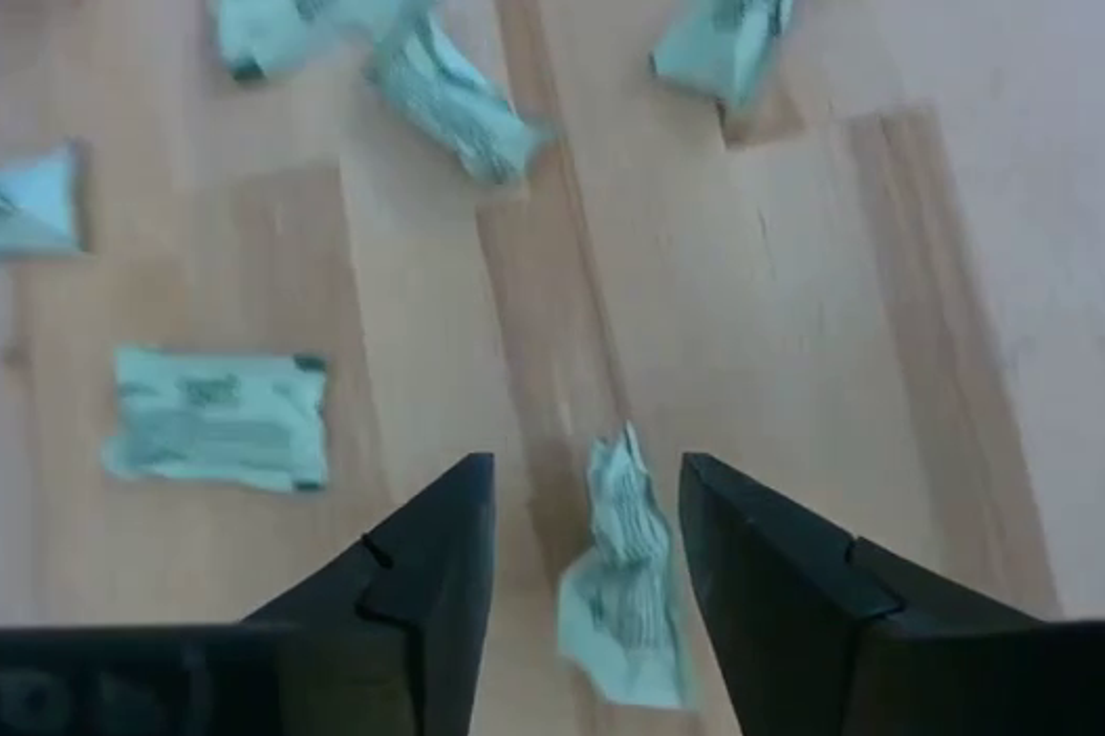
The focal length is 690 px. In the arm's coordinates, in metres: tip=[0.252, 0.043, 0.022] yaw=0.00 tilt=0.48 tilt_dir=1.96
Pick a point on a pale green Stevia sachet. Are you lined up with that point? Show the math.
Pale green Stevia sachet: at (221, 412)
Going straight down, the gripper lands at: (616, 474)
Error right in the image ≈ -0.088 m
Error up in the image ≈ 0.013 m
Image right, in the arm's axes = (cos(yaw), sin(yaw)) = (cos(0.00), sin(0.00)) = (1.000, 0.000)
Image up, in the arm's axes = (-sin(yaw), cos(yaw)) = (0.000, 1.000)
Move = error right × image right + error up × image up = -0.088 × (1.000, 0.000) + 0.013 × (0.000, 1.000) = (-0.088, 0.013) m
Target = tip + move = (0.252, 0.043) + (-0.088, 0.013) = (0.164, 0.056) m
Distance to move = √((-0.088)² + 0.013²) = 0.089 m
Lined up (within 0.02 m)? 0.089 ≥ 0.02, so no
